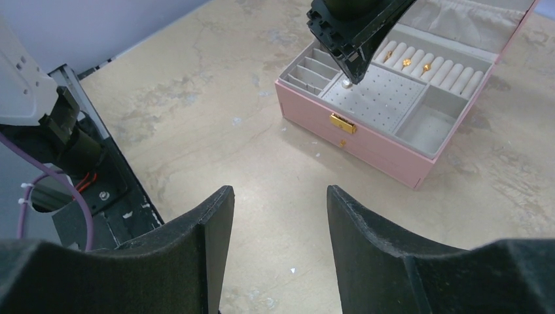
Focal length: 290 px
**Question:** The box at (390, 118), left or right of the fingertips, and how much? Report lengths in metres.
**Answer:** 0.13 metres right

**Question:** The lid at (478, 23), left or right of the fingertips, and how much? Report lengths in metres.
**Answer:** 0.25 metres right

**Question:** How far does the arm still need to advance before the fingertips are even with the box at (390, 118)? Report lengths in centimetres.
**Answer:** 17 centimetres

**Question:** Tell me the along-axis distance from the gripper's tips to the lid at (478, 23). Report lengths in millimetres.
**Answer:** 273 millimetres

